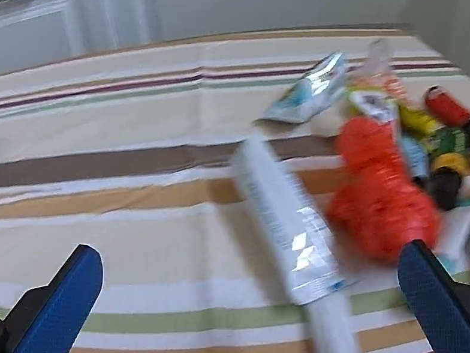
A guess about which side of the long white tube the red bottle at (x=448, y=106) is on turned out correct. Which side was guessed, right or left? right
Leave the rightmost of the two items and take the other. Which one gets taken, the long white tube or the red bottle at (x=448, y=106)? the long white tube
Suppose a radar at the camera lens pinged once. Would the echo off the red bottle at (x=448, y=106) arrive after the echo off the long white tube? yes
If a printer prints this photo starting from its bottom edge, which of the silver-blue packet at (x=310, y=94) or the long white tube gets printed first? the long white tube
